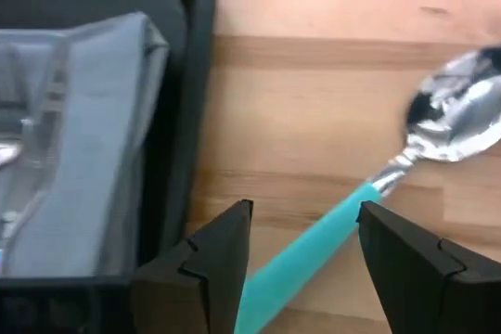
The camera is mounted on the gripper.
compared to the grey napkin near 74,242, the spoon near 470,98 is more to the right in this shot.
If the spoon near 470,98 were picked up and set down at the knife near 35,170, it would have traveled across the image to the left.
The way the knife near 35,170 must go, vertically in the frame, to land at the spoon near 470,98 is up.
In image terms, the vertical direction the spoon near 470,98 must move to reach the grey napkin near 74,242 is down.
